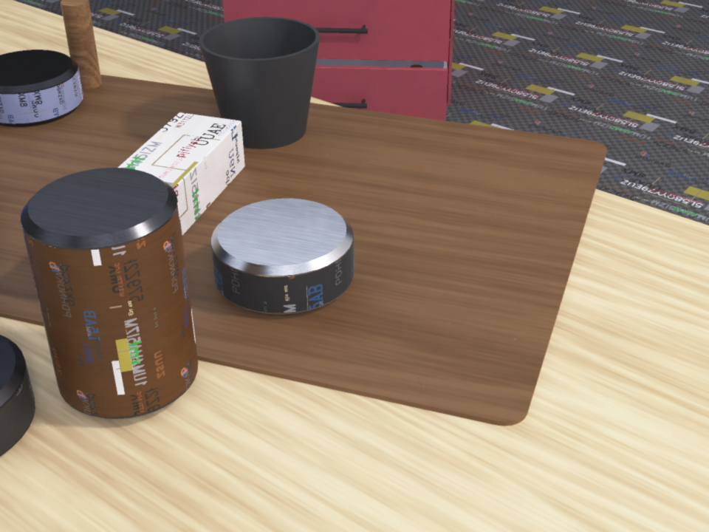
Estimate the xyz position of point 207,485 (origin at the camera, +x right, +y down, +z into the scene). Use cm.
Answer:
(-7.0, 10.4, 48.2)

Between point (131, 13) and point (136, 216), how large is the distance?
2.826 meters

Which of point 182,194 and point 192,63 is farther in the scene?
point 192,63

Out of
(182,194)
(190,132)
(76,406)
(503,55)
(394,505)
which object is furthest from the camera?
(503,55)

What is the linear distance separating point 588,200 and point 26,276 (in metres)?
0.375

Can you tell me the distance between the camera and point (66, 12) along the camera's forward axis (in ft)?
2.731

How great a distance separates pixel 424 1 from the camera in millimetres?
2239

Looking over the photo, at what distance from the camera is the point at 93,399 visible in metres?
0.506

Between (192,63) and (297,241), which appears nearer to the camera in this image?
(297,241)

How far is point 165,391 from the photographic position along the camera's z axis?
51.4 cm

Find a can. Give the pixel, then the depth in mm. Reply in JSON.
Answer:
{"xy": [113, 290], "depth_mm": 470}

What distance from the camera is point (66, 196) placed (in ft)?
1.600

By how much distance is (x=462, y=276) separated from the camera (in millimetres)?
622

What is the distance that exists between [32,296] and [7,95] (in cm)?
24.6

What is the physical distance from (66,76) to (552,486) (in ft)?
1.735

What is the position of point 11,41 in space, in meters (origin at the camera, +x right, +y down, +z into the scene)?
(-0.330, -0.216, 0.974)

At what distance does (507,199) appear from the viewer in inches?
27.60

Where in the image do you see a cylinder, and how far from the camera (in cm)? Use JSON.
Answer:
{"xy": [82, 41], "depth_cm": 84.5}

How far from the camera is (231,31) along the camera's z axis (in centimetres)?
78.5
